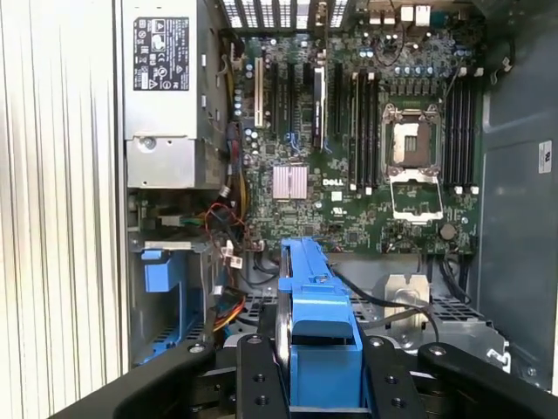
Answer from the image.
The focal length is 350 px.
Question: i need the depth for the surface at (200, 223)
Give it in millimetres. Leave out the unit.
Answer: 397

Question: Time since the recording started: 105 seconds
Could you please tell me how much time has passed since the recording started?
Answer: 105 seconds

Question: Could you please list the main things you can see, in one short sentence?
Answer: I can see a green circuit board, a metal power supply, cables, blue parts and a black gripper.

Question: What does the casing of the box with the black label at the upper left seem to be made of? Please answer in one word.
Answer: Metal

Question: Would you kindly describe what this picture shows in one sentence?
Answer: The picture looks down into an open Dell computer case, with a robot gripper at the bottom of the view.

